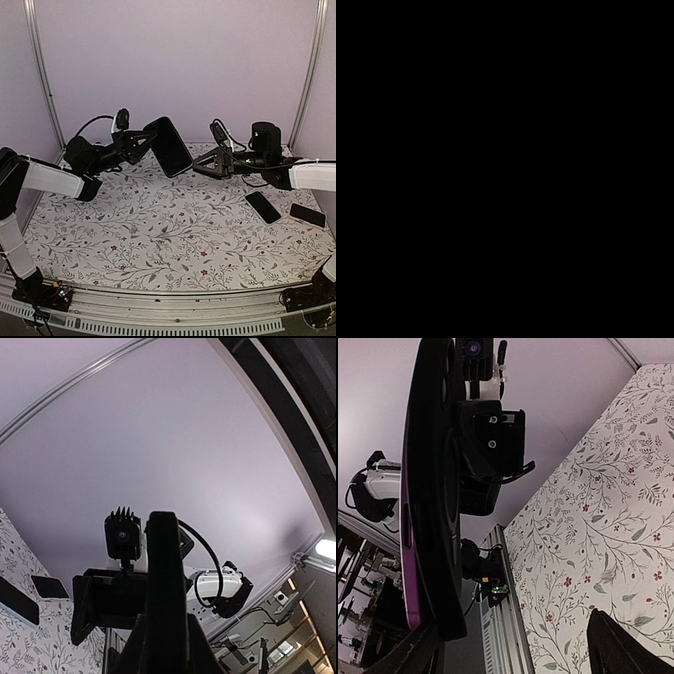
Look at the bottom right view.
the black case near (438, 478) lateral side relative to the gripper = left
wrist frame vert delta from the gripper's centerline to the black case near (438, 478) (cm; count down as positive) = -6.0
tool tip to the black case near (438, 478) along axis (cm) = 1.7
